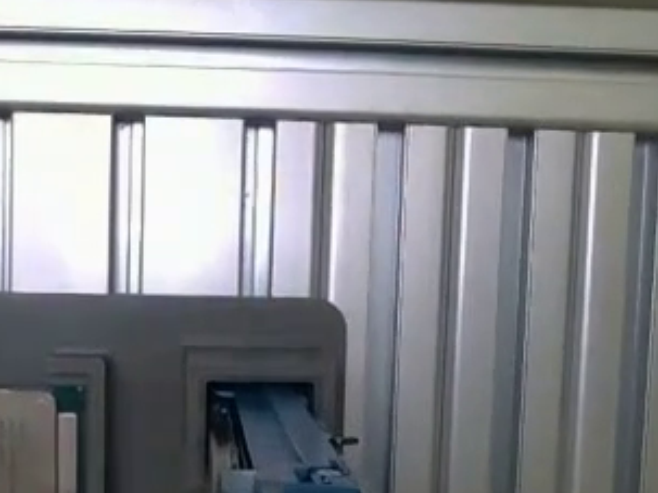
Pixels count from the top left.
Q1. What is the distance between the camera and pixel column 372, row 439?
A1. ~27.3 cm

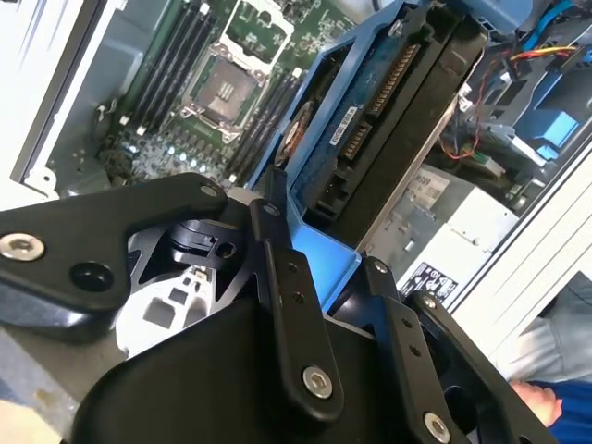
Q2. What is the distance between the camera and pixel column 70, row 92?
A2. ~29.5 cm

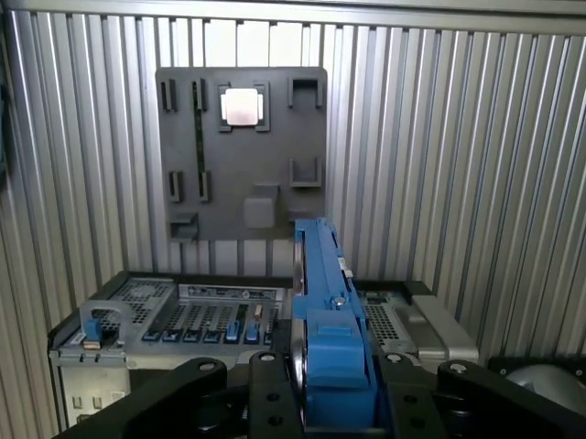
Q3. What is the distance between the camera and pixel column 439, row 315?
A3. ~41.1 cm

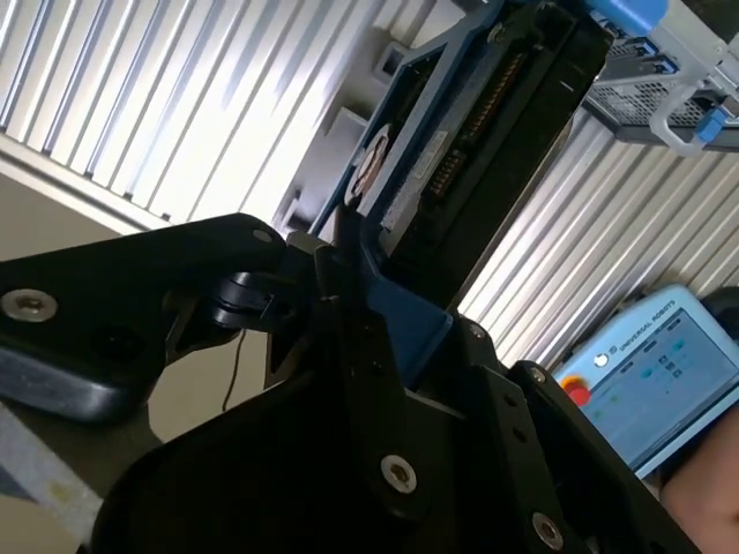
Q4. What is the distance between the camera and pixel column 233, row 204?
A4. ~48.0 cm

